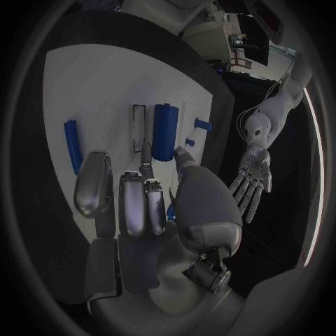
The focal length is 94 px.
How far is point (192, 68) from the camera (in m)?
0.17
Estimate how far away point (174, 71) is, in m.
0.14
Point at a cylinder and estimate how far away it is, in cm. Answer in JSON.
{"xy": [165, 129], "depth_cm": 11.7}
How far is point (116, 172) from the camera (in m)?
0.13
